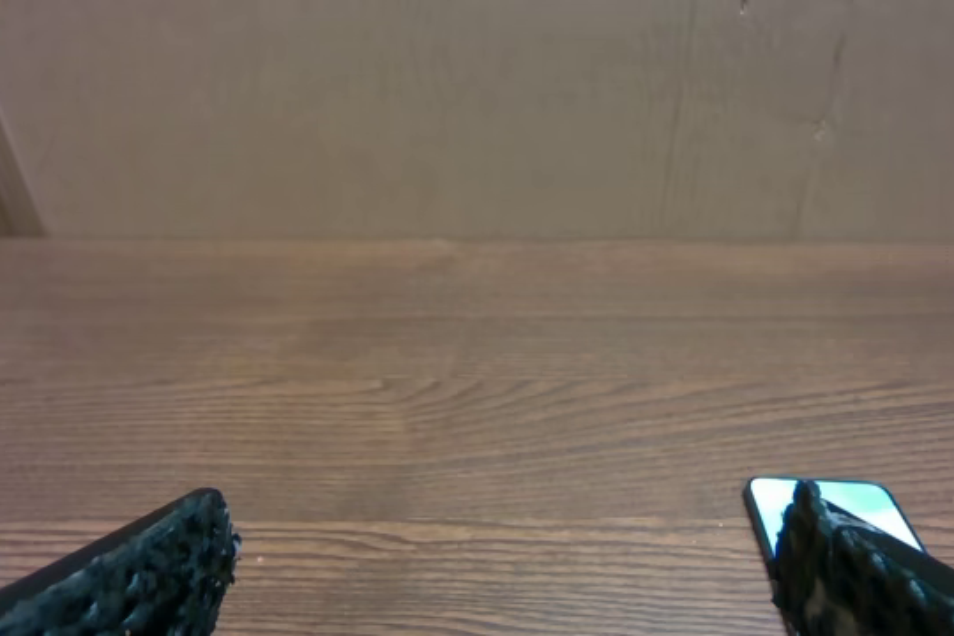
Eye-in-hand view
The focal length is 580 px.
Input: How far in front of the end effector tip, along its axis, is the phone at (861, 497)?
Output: Roughly 6.2 in.
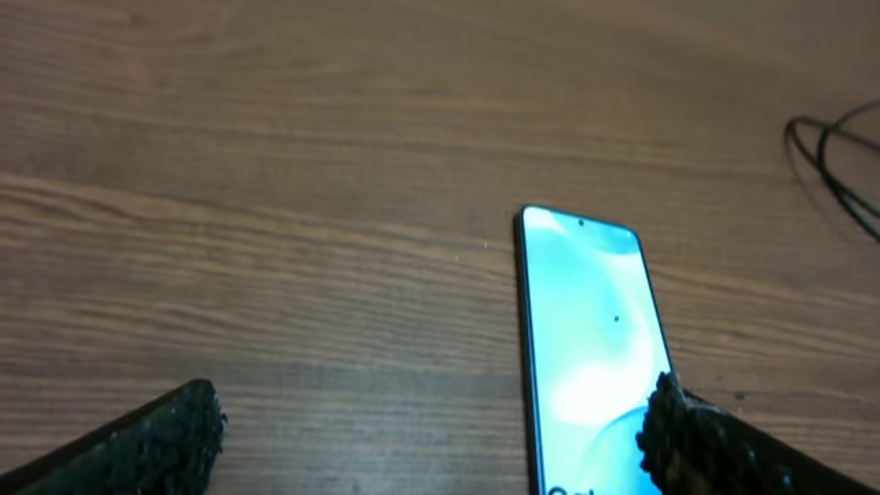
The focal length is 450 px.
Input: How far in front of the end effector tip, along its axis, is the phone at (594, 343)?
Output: Roughly 3.9 in.
